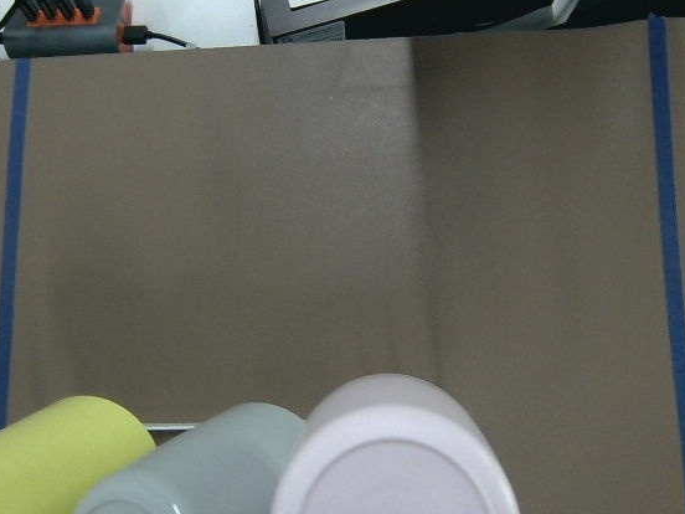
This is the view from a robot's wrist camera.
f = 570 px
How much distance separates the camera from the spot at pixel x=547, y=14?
46.3 cm.

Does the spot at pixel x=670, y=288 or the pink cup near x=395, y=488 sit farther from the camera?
The spot at pixel x=670, y=288.

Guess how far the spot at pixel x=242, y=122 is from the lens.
36.2 cm.

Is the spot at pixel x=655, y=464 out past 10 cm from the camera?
Yes.

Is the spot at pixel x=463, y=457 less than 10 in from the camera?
Yes.

